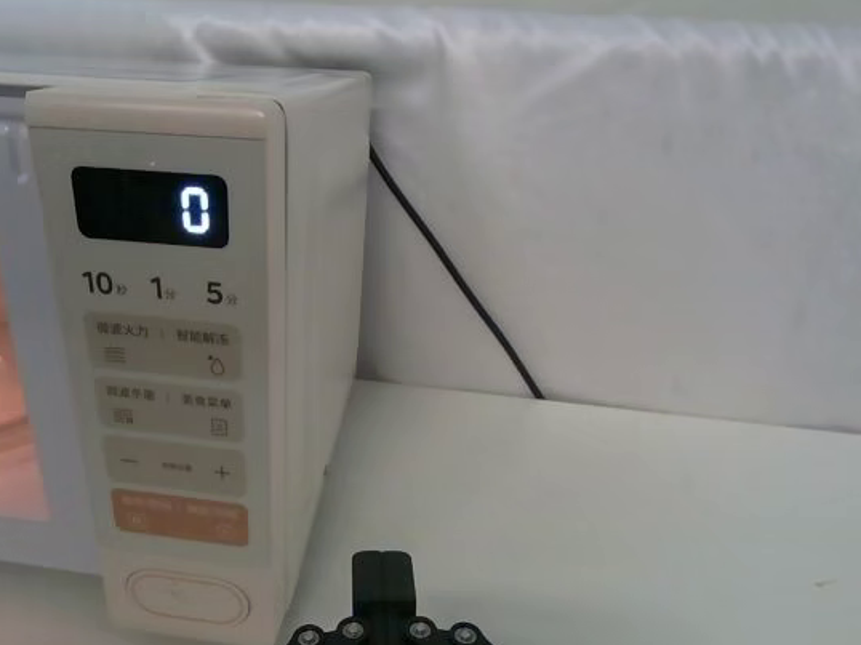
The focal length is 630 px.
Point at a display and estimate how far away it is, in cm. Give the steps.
Position in the image: (151, 208)
Endpoints: (73, 201), (228, 212)
Size in pixels = sqrt((228 - 73)^2 + (212 - 201)^2) = 155 px
Real size ≈ 5.3 cm
Distance from the camera = focal length * real size / size in pixels = 630 * 5.3 / 155 = 21.5 cm
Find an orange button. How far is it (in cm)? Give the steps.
Position in the image: (181, 519)
Endpoints: (112, 508), (246, 527)
Size in pixels = sqrt((246 - 112)^2 + (527 - 508)^2) = 135 px
Real size ≈ 5.9 cm
Distance from the camera = focal length * real size / size in pixels = 630 * 5.9 / 135 = 27.5 cm
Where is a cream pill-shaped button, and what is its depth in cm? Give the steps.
Position in the image: (184, 592)
Endpoints: (124, 585), (248, 610)
Size in pixels = sqrt((248 - 124)^2 + (610 - 585)^2) = 126 px
Real size ≈ 5.8 cm
Distance from the camera = focal length * real size / size in pixels = 630 * 5.8 / 126 = 29.0 cm
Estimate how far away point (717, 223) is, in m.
0.464
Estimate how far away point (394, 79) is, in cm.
44.9
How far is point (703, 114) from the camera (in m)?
0.432
